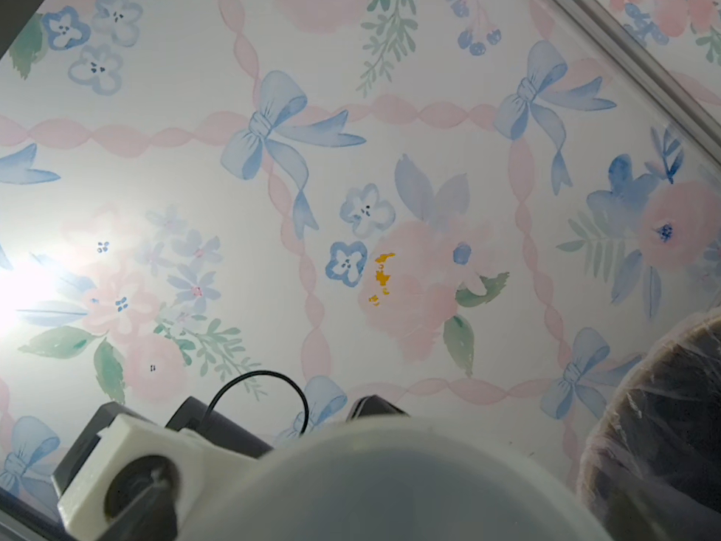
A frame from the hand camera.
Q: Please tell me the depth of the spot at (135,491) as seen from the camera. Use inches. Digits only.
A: 6.4
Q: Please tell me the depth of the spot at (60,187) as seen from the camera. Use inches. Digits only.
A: 25.6
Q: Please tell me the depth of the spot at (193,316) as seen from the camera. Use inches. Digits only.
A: 27.2
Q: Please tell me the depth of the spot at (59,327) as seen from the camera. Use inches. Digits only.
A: 27.0
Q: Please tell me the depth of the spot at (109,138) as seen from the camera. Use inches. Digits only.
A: 25.3
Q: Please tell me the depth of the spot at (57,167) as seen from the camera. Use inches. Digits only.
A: 25.4
